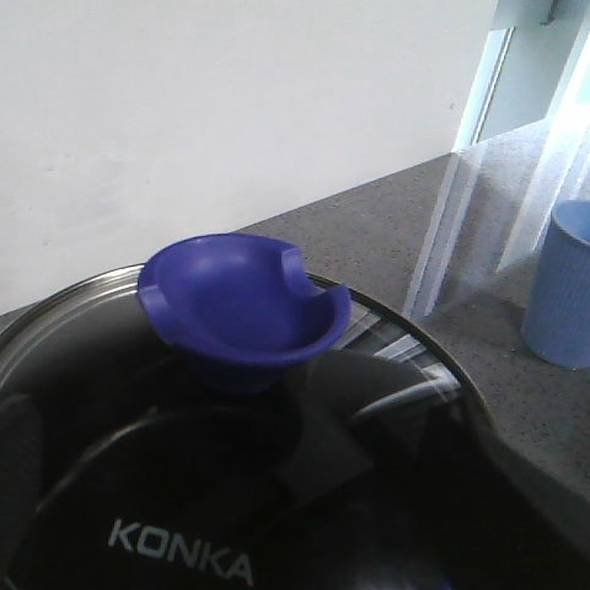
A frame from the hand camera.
### In this image, how far are the gripper's fingertips from the light blue ribbed cup located at (577, 307) (metres)? Tell me briefly.
Something like 0.369m.

